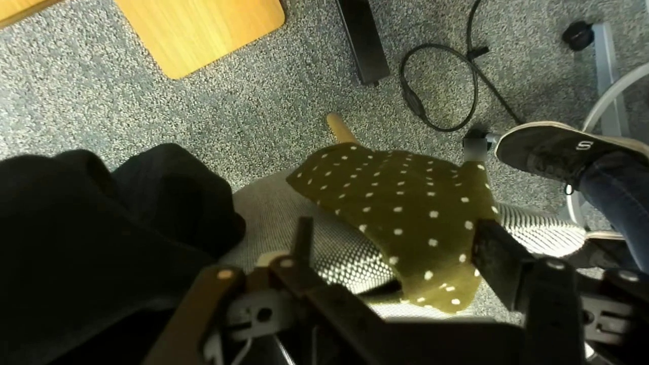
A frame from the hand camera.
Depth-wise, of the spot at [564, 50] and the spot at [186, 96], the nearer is the spot at [186, 96].
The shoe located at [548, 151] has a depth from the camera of 31.7 inches.
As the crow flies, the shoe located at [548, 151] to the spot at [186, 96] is 32.7 inches.
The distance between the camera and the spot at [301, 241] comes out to 5.4 inches.
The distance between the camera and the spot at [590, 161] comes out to 29.2 inches.
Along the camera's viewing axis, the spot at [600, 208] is 27.0 inches out.
